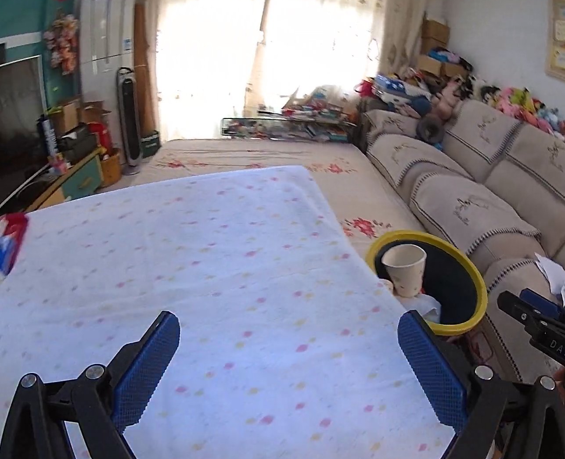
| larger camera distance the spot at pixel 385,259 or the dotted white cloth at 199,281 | the spot at pixel 385,259 |
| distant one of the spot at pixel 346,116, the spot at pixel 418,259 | the spot at pixel 346,116 |
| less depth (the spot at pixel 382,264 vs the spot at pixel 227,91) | the spot at pixel 382,264 |
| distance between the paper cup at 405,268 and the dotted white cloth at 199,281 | 33 centimetres |
